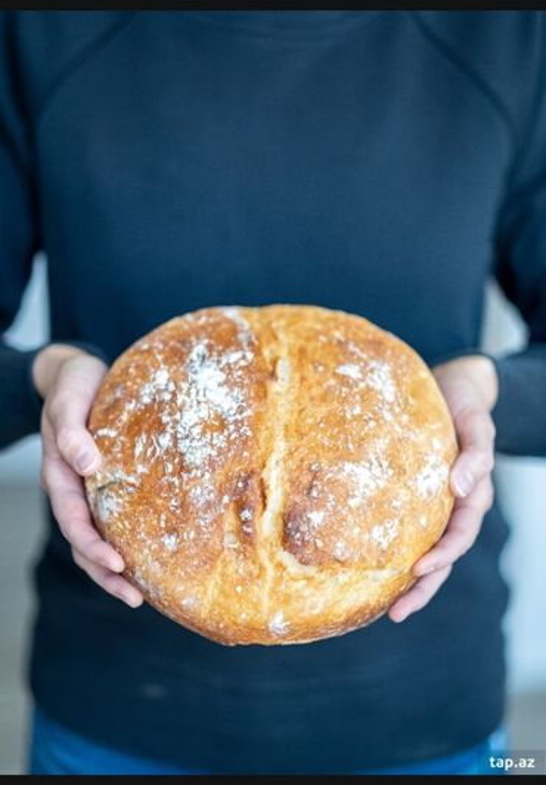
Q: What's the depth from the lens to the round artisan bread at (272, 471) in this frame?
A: ~38.9 in
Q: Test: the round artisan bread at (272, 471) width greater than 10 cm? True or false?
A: true
